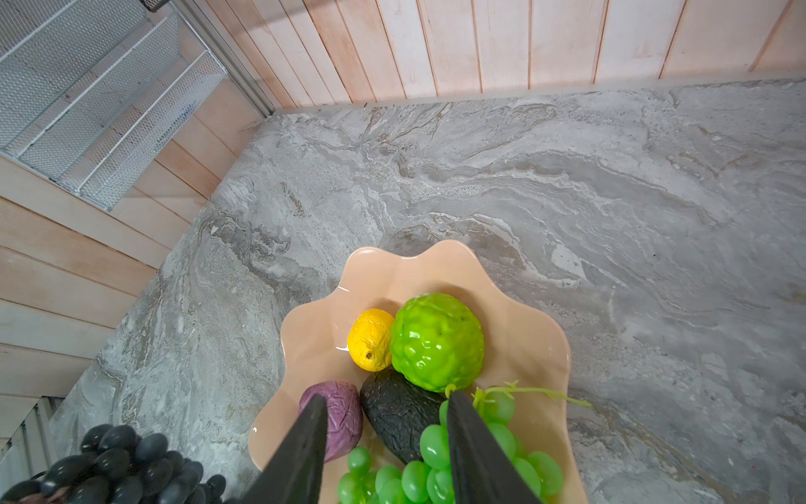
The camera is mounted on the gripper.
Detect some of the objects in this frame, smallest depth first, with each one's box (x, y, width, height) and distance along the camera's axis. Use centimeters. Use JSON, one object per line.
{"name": "green round fruit", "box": [420, 425, 30, 45], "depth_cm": 15.0}
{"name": "green round fruit", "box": [526, 452, 38, 46], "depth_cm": 15.1}
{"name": "green round fruit", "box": [482, 391, 34, 34], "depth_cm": 15.6}
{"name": "green round fruit", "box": [401, 461, 30, 43], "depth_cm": 16.3}
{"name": "black grape bunch", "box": [0, 424, 226, 80], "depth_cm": 18.1}
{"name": "green round fruit", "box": [375, 465, 26, 29], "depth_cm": 18.5}
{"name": "green round fruit", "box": [390, 293, 95, 99], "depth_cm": 19.5}
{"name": "green round fruit", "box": [361, 471, 16, 28], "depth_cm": 20.1}
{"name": "beige scalloped bowl", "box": [249, 240, 338, 264], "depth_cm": 20.4}
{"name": "black avocado", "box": [360, 368, 85, 96], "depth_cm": 21.0}
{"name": "green round fruit", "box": [347, 446, 25, 31], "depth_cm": 21.4}
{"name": "yellow lemon", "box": [348, 309, 47, 63], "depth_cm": 23.8}

